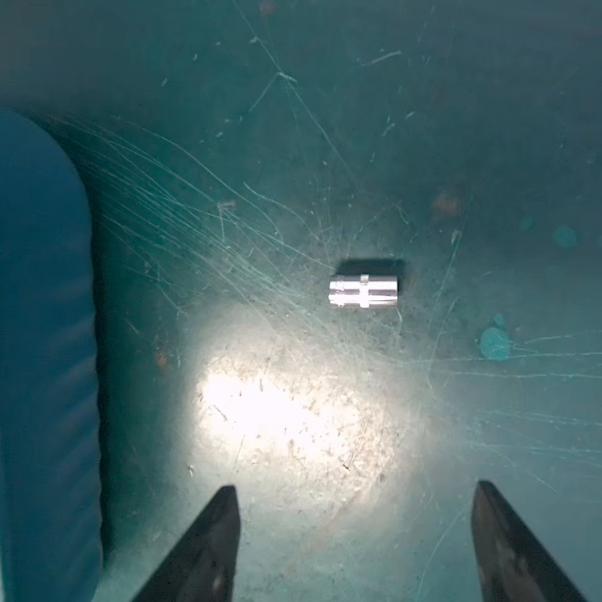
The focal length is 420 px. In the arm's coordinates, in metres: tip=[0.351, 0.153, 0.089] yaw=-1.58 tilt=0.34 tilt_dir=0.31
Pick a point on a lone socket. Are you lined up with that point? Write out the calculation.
Lone socket: at (363, 292)
Spot straight below the gripper: (368, 389)
Offset right in the picture ≈ -0.002 m
Offset up in the picture ≈ 0.040 m
Picture right, in the arm's axes = (cos(yaw), sin(yaw)) = (cos(-1.58), sin(-1.58)) = (-0.009, -1.000)
Picture up, in the arm's axes = (-sin(yaw), cos(yaw)) = (1.000, -0.009)
Move = offset right · picture right + offset up · picture up = -0.002 · (-0.009, -1.000) + 0.040 · (1.000, -0.009) = (0.040, 0.002) m
Target = tip + move = (0.351, 0.153) + (0.040, 0.002) = (0.391, 0.155) m
Length of the move = √(0.040² + 0.002²) = 0.040 m
Lined up (within 0.02 m)? 0.040 ≥ 0.02, so no
